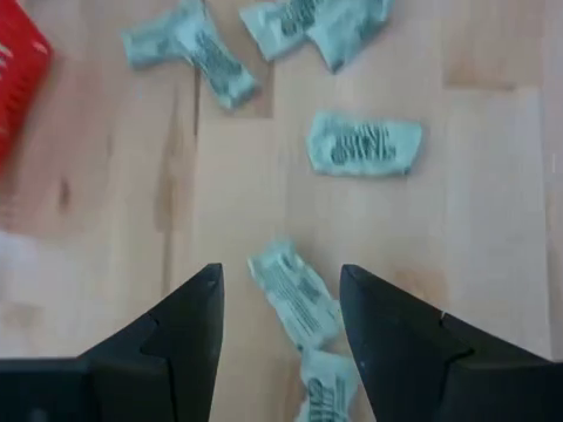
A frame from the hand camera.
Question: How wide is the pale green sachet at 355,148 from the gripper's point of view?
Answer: 2.7 cm

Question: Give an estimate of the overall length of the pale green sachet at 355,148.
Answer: 5.4 cm

